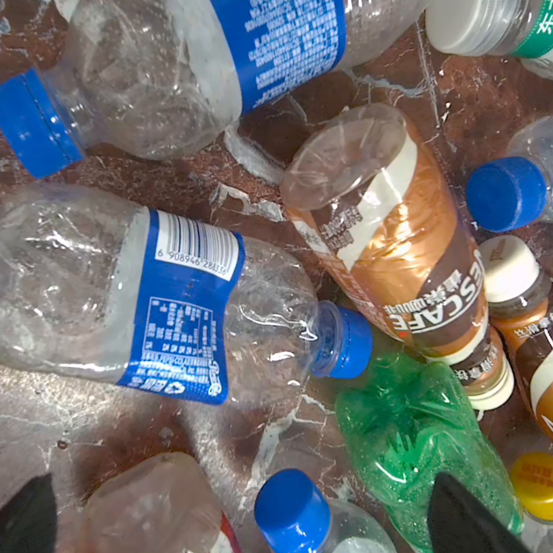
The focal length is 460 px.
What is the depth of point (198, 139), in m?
0.157
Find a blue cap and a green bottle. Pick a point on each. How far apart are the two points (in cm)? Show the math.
Blue cap: pixel (294, 518), depth ≈ 19.4 cm
Green bottle: pixel (408, 421), depth ≈ 19.2 cm
Difference in the image plane ≈ 6.1 cm
Depth difference = 19.4 − 19.2 = 0.2 cm
Total distance = √(difference in the image plane² + depth difference²) = √(6.1² + 0.2²) = 6.1 cm
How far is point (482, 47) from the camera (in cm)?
20.5
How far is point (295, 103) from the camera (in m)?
0.210
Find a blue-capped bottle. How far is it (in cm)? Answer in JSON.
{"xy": [213, 22], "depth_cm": 13.6}
